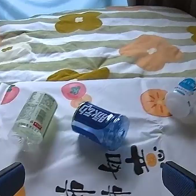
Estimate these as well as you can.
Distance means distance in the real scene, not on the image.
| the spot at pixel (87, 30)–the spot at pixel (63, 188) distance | 0.918 m |
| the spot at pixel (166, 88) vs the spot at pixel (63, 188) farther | The spot at pixel (166, 88) |
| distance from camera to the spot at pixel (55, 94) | 0.495 m |
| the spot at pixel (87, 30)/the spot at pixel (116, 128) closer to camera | The spot at pixel (116, 128) |
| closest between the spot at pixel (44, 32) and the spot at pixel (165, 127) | The spot at pixel (165, 127) |
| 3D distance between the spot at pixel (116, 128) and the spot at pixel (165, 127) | 0.118 m |
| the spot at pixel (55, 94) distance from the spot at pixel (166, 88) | 0.265 m |
